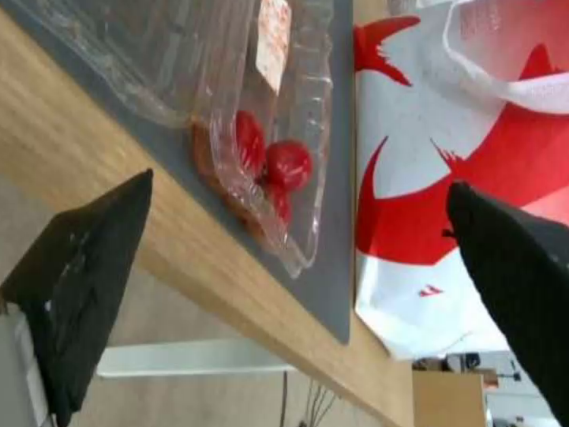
Quick one: how much further out is the spot at (526, 126) than the spot at (47, 261)? 247 mm
Quick one: how much further out is the spot at (303, 106) than the spot at (9, 99)? 140 mm
Quick one: how much further out is the spot at (366, 144) than the spot at (35, 1)? 325 mm
Compute the depth of the spot at (492, 35) in camera coordinates. 362 mm
Judging from the image, how far is the spot at (526, 126) from the spot at (9, 99)? 360 mm
Distance of the spot at (47, 261) relative to the spot at (35, 1)? 65 mm
I need the actual distance from the spot at (303, 106) to the spot at (492, 35), not the on-screen one. 230 mm
